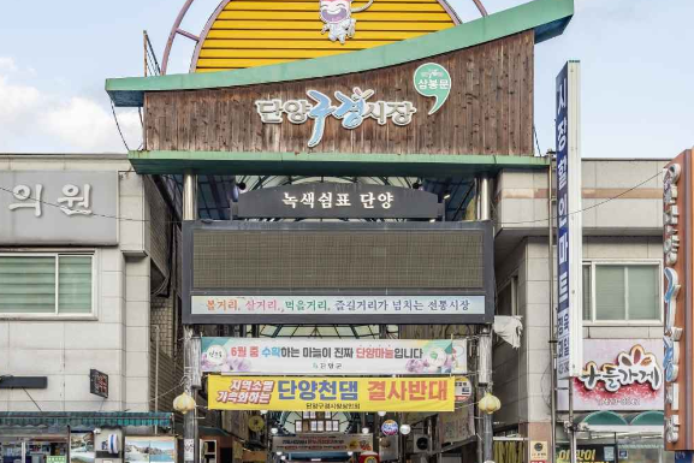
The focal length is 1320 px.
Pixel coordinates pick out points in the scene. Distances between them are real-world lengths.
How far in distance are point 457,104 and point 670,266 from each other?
7700 mm

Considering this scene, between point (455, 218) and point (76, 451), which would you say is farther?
point (455, 218)

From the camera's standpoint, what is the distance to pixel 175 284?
3409 centimetres

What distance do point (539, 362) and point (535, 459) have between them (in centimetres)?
211

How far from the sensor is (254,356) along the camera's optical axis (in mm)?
27977

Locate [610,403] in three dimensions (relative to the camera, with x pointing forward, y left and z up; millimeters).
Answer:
(28940, -5797, -3785)

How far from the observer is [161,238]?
1262 inches

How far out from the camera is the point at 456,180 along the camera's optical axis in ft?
102

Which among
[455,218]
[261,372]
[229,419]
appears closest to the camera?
[261,372]

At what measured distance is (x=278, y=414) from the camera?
5693 centimetres

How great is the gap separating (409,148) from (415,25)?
3861 mm

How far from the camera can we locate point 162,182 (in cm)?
3100

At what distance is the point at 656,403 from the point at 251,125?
10799mm

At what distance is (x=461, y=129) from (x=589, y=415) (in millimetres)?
6828

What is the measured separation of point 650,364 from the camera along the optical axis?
29.0 meters

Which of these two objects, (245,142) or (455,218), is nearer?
(245,142)

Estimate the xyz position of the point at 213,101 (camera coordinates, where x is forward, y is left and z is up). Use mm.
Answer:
(28890, 2923, 2846)

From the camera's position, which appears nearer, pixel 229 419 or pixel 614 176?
pixel 614 176

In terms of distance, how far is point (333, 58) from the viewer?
2912cm

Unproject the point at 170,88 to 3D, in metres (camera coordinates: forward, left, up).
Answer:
(28.62, 3.83, 3.11)

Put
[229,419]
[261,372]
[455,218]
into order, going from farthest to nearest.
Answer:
[229,419] → [455,218] → [261,372]

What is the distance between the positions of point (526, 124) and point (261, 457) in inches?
883

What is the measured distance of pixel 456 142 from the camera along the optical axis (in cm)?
2911
